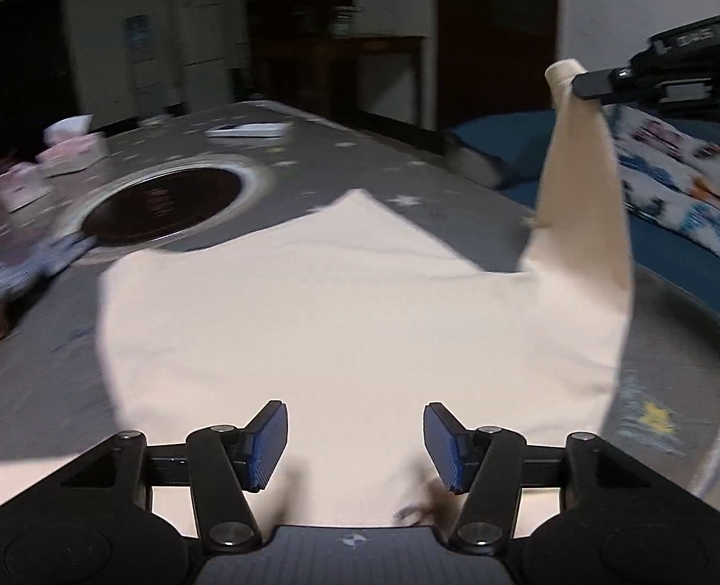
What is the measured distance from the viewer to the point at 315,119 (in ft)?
2.62

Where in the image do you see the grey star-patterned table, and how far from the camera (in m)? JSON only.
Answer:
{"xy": [10, 381], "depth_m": 0.244}

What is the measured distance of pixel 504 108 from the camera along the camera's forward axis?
6.972 ft

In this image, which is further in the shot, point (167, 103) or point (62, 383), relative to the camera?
point (167, 103)

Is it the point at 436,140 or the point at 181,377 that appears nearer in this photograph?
the point at 181,377

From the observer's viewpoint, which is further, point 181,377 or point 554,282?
point 554,282

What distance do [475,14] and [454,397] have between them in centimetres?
250.4

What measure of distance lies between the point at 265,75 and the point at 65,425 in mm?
2859

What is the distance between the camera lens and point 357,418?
211 millimetres

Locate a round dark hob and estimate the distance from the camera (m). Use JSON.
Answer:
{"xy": [164, 200], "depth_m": 0.511}

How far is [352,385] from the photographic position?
231 millimetres

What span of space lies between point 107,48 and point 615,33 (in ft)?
15.20

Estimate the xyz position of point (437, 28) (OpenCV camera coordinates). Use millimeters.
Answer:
(461, -1574, 2153)

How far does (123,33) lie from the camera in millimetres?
3461

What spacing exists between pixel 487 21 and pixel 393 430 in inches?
96.96

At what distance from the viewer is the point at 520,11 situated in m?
1.76

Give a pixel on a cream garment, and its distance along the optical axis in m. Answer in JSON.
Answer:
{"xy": [354, 306], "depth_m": 0.293}

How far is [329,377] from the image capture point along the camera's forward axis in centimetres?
23.7

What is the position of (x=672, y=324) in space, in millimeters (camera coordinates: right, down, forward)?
(253, 24, 276)

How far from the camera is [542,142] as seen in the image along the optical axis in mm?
1231
